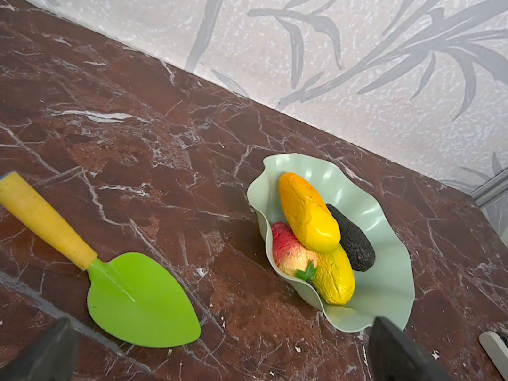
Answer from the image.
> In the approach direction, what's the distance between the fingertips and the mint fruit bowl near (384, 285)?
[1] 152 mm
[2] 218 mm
2
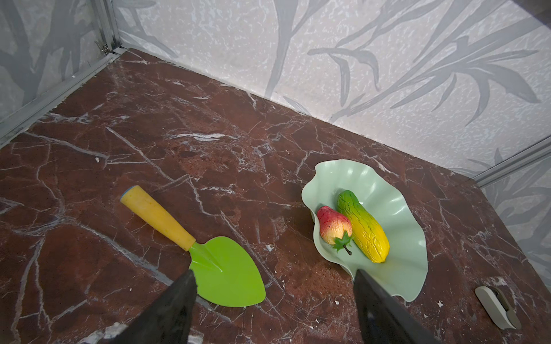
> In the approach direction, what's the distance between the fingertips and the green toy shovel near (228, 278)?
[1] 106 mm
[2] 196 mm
1
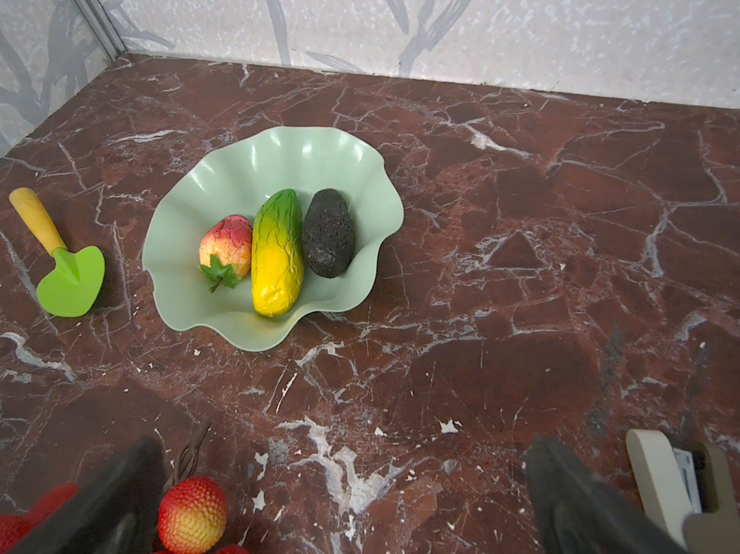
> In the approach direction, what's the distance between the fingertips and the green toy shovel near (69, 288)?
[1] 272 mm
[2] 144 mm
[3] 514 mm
1
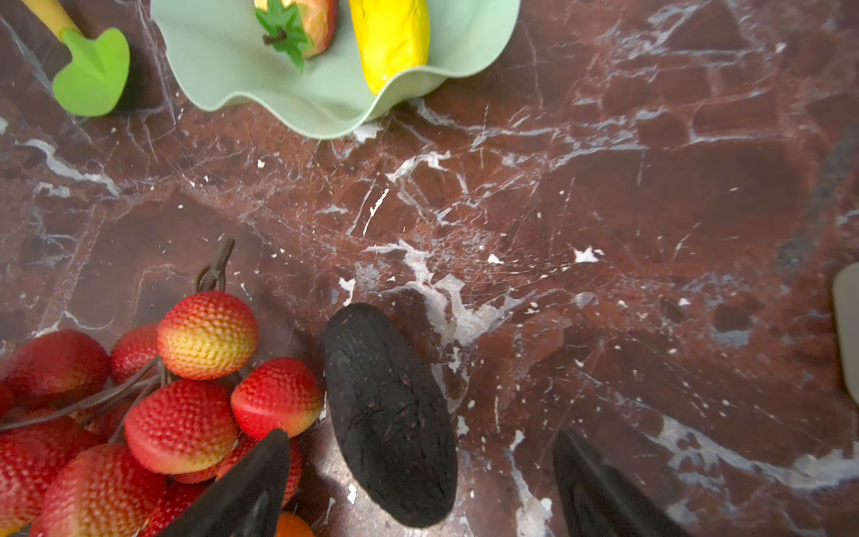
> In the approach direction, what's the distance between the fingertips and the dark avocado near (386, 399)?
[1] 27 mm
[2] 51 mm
1
